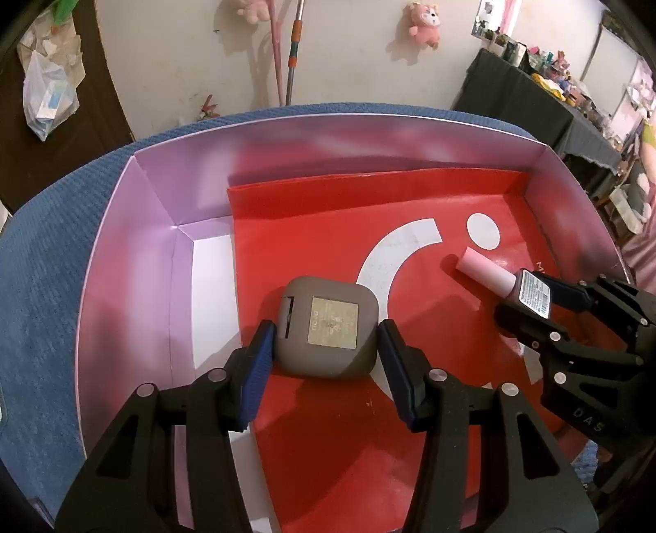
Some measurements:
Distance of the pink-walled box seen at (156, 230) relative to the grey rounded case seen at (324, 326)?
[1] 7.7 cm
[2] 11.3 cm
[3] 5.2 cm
[2] 11.3 cm
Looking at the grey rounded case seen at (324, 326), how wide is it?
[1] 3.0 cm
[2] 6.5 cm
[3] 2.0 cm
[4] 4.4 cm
[4] 4.4 cm
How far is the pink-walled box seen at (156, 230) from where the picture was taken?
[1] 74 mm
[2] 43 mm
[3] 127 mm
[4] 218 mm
[3] 127 mm
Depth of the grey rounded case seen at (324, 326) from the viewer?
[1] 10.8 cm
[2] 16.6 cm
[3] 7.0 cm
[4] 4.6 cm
[1] 10.8 cm
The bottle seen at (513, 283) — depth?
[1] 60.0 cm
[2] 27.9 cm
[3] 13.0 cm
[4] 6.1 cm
[3] 13.0 cm
